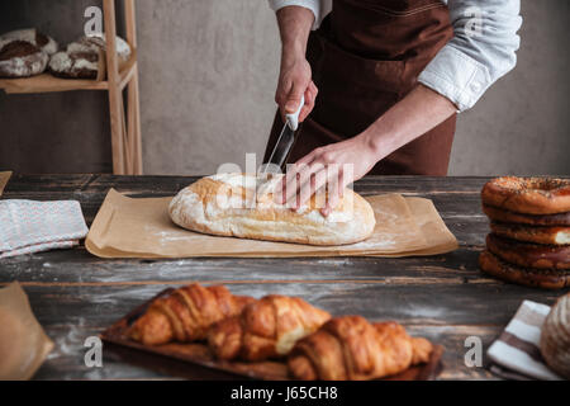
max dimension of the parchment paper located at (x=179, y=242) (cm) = 60
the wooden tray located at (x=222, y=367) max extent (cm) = 39
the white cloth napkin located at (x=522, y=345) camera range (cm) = 111
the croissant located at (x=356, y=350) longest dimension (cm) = 16
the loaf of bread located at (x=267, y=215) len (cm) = 34
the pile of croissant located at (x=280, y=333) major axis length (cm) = 33
